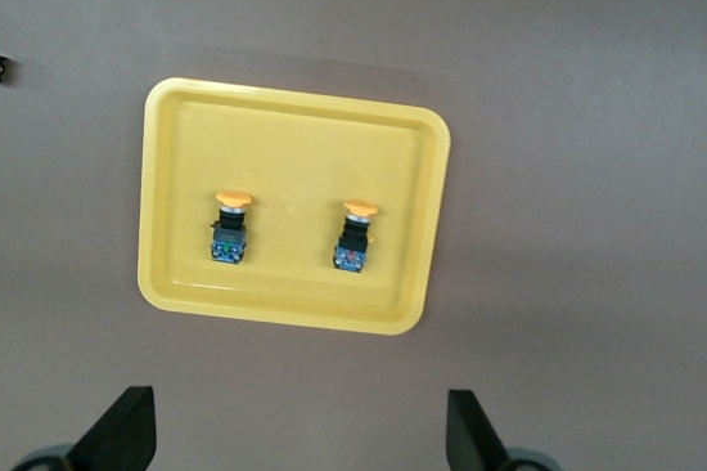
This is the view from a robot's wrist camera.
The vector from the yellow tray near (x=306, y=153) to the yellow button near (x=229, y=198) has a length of 10.1 centimetres.
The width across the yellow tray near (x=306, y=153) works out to 33.3 centimetres.
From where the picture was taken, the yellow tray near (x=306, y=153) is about 57.2 centimetres away.
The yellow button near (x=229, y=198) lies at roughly 55.4 centimetres from the camera.
